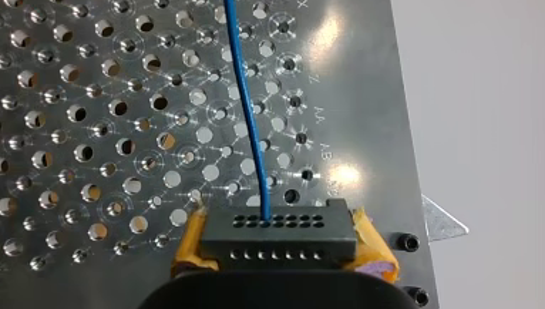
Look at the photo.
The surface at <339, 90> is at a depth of 23 cm.
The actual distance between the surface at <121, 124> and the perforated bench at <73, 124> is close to 2 cm.
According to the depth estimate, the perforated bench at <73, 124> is 21 cm from the camera.
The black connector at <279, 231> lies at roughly 11 cm from the camera.
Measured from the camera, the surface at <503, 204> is 26 cm away.
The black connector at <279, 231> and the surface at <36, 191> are 15 cm apart.
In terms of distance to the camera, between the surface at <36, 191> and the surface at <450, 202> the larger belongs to the surface at <450, 202>.
